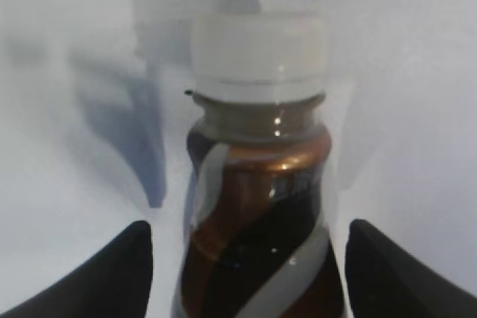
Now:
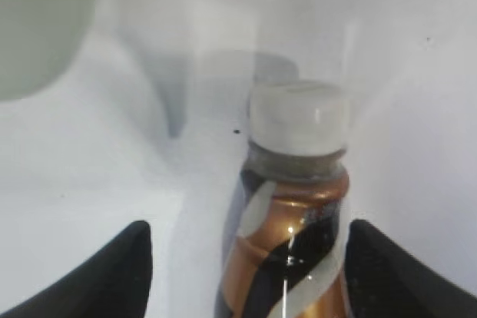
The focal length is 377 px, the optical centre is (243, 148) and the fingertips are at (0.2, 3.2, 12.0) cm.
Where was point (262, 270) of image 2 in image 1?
[221, 266]
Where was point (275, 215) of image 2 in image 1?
[232, 191]
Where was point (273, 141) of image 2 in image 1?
[221, 87]
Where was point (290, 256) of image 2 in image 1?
[258, 245]
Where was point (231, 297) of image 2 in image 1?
[187, 302]
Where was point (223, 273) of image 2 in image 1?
[179, 274]
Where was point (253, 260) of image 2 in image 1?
[210, 253]
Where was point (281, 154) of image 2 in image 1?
[234, 103]
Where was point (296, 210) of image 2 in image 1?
[260, 182]
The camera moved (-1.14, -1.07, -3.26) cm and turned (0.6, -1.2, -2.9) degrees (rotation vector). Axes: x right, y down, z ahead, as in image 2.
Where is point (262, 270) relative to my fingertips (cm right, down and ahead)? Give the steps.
Match in image 1: (221, 266)
Lens distortion: small
Corrected for the turn = (221, 266) rotated by (-0.6, 1.2, 2.9) degrees = (223, 269)
Disparity in x = 223 - 262 = -39 px
Pixels from centre = 223 - 243 = -20 px
Depth = (focal length * move right - pixels from centre * move ahead) / disparity = (377 * (-1.14) - (-20) * (-3.26)) / (-39) = (-429.78 - 65.2) / (-39) = -494.98 / (-39) = 12.7 cm
Right of the camera = (x - centre x) * depth / focal length = (262 - 243) * 12.7 / 377 = 0.6 cm
Down from the camera = (y - centre y) * depth / focal length = (270 - 148) * 12.7 / 377 = 4.1 cm
From the fingertips = (right, down, depth) - fingertips = (0.6, 4.1, 12.7) - (0.2, 3.2, 12.0) = (0.4, 0.9, 0.7) cm
Between the fingers? maybe
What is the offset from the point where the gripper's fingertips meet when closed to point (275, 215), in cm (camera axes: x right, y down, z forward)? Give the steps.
Match in image 1: (232, 191)
Lens distortion: small
Corrected for the turn = (232, 191) rotated by (-0.6, 1.2, 2.9) degrees = (238, 195)
Disparity in x = 238 - 275 = -37 px
Pixels from centre = 238 - 243 = -5 px
Depth = (focal length * move right - pixels from centre * move ahead) / disparity = (377 * (-1.14) - (-5) * (-3.26)) / (-37) = (-429.78 - 16.3) / (-37) = -446.08 / (-37) = 12.1 cm
Right of the camera = (x - centre x) * depth / focal length = (275 - 243) * 12.1 / 377 = 1.0 cm
Down from the camera = (y - centre y) * depth / focal length = (215 - 148) * 12.1 / 377 = 2.2 cm
From the fingertips = (right, down, depth) - fingertips = (1.0, 2.2, 12.1) - (0.2, 3.2, 12.0) = (0.8, -1.0, 0.1) cm
Between the fingers? yes
